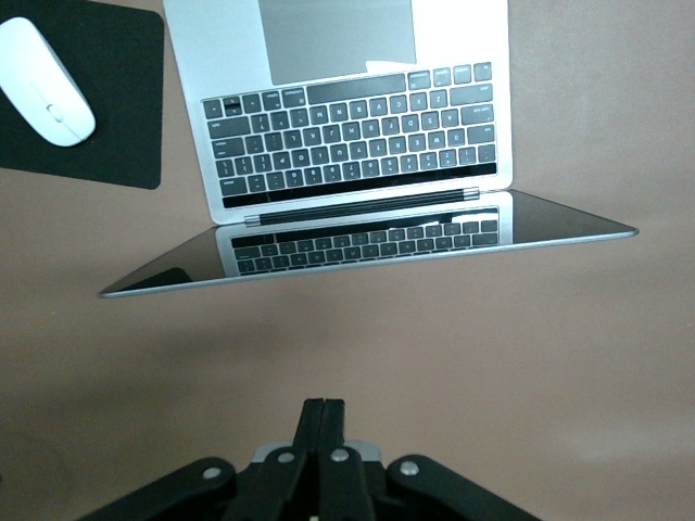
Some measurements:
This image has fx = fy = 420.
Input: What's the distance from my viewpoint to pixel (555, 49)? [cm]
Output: 38.5
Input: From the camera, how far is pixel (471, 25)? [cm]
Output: 37.6
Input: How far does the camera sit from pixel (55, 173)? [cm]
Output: 41.9
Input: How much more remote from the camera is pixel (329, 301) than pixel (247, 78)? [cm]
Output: 6.5
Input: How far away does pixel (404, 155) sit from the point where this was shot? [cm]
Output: 40.7
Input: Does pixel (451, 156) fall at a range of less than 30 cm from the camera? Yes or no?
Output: No.
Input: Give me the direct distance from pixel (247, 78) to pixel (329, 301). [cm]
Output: 23.4
